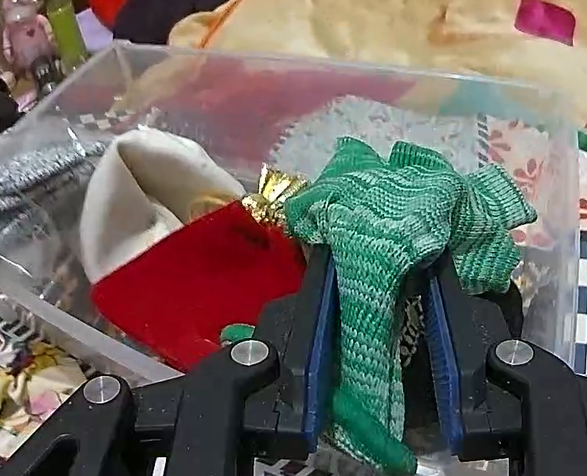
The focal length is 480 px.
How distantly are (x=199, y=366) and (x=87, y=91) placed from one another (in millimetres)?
226

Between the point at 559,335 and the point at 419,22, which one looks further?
the point at 419,22

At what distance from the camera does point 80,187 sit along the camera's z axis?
0.600ft

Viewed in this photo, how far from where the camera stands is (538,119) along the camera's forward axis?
176mm

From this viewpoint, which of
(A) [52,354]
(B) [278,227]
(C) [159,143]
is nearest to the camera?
(B) [278,227]

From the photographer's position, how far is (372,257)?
0.101m

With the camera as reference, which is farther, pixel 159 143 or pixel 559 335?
pixel 159 143

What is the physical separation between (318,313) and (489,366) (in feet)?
0.112

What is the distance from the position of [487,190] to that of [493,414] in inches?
2.93

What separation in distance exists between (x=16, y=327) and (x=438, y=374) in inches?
9.45

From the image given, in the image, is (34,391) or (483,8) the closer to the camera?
(34,391)

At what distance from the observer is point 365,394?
0.321 feet

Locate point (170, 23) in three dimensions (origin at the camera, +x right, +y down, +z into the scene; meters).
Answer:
(-0.218, -0.347, 0.737)

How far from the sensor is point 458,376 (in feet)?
0.252

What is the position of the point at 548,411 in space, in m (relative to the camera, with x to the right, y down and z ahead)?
(0.037, 0.028, 0.064)

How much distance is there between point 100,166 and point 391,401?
0.470ft

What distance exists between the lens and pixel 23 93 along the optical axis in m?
0.926

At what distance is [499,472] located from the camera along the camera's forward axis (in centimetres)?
11.0

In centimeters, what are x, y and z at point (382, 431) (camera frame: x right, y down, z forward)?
(1.7, 4.1, 9.5)

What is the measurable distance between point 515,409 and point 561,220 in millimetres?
93

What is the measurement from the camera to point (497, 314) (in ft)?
0.290

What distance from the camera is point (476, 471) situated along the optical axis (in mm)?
111

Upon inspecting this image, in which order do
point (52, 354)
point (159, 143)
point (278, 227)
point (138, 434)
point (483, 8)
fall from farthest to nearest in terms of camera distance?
point (483, 8) → point (52, 354) → point (159, 143) → point (278, 227) → point (138, 434)
